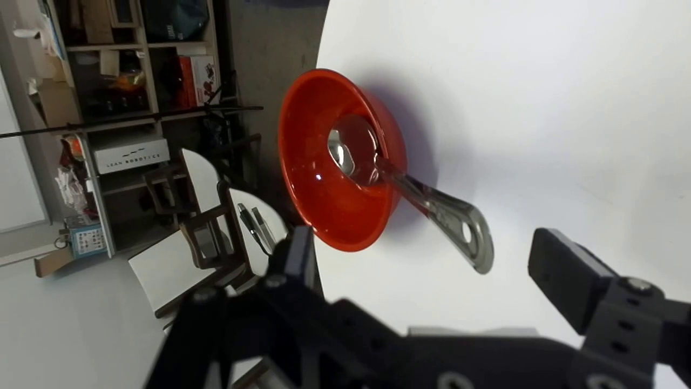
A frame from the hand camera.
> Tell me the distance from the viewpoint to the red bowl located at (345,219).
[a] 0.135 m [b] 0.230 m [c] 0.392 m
c
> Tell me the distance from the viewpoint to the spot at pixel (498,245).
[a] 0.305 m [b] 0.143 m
a
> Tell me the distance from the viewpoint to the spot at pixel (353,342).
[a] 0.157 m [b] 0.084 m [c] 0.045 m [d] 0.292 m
b
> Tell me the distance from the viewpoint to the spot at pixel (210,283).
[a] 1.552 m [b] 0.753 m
a
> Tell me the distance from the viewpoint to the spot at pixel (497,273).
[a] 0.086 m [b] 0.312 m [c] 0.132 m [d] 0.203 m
b
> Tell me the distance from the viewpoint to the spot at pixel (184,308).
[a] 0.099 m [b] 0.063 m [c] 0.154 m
a
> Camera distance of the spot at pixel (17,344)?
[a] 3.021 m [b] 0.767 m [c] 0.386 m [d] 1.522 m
d
